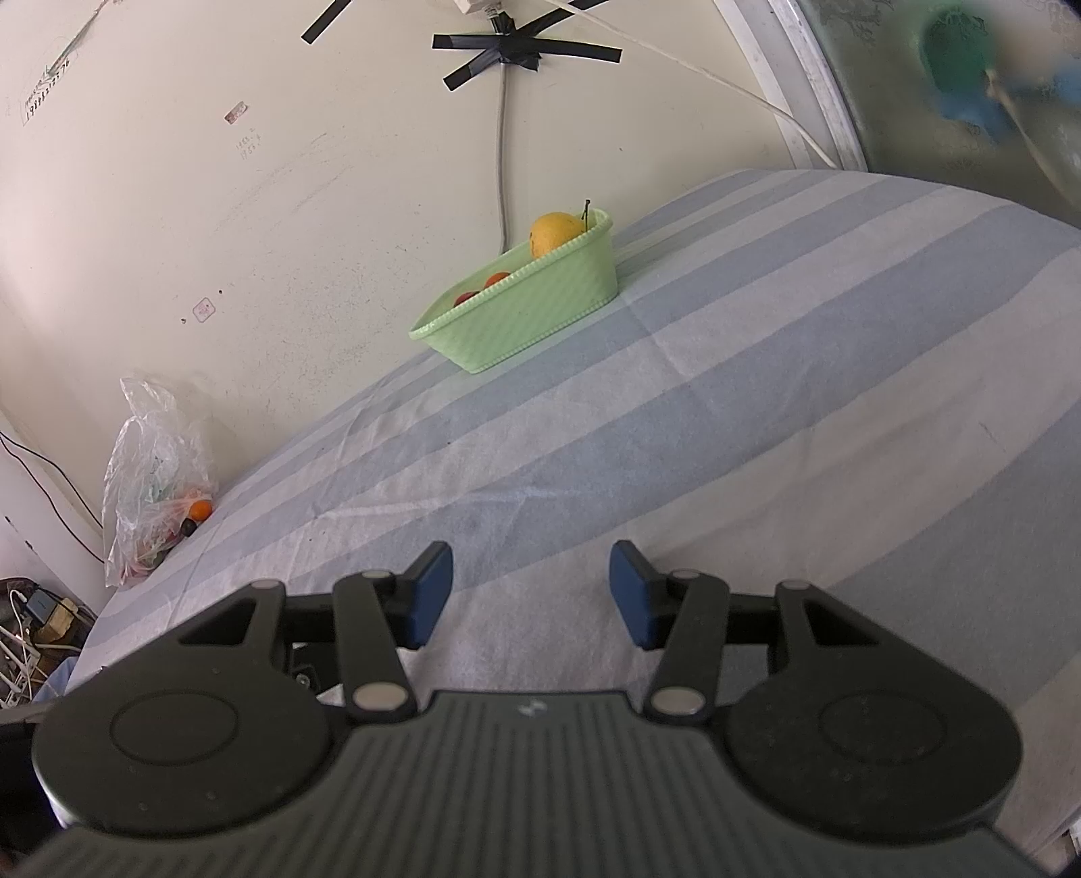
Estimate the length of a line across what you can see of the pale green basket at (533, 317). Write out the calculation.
True span ≈ 14.9 cm
Edge pixels: (429, 347), (612, 248)
Span in the image = √((612 - 429)² + (347 - 248)²) = 208 px
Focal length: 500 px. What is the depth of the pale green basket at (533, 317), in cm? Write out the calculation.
Distance from the camera = focal length · true span / span in the image = 500 · 14.9 / 208 = 35.8 cm
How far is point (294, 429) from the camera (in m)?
0.645
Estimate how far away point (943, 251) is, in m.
0.174
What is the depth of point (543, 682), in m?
0.140
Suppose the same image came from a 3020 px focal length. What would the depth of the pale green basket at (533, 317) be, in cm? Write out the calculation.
Distance from the camera = focal length · true span / span in the image = 3020 · 14.9 / 208 = 216.3 cm
